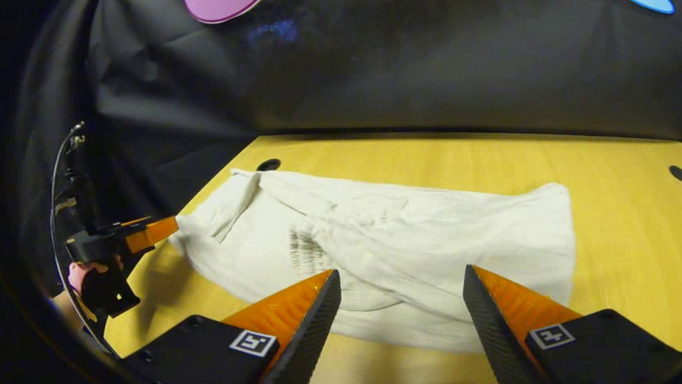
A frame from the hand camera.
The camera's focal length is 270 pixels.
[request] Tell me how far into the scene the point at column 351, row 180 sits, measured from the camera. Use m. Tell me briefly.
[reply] I'd say 0.420m.
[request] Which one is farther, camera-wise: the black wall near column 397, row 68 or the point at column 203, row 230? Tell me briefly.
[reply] Farther: the point at column 203, row 230
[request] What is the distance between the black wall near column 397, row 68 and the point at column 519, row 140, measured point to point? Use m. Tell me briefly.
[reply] roughly 0.276m
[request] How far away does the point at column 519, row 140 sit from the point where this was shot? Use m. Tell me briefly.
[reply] Its depth is about 0.396m.
